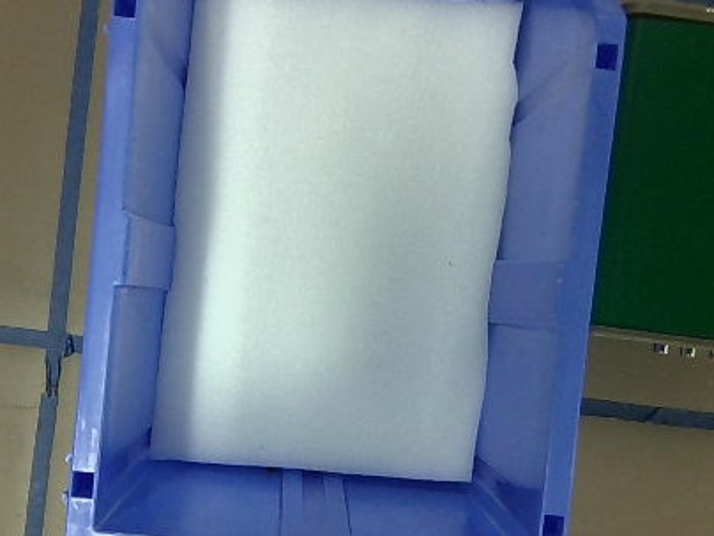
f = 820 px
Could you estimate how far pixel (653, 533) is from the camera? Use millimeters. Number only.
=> 463
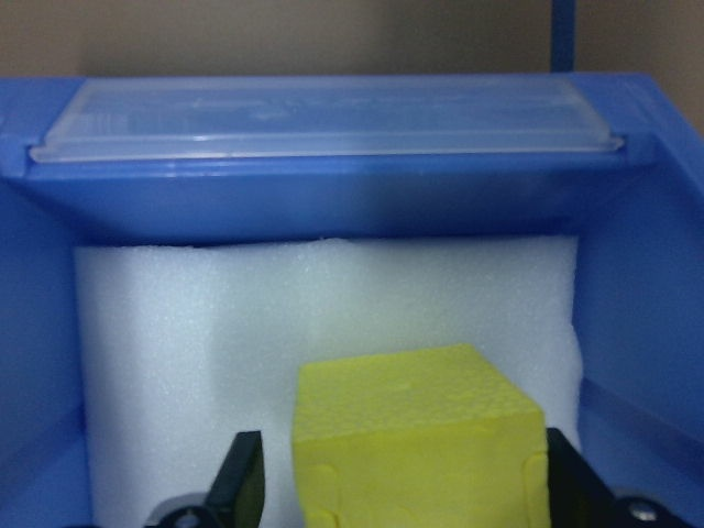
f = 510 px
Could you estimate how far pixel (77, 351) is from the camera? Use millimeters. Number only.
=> 166
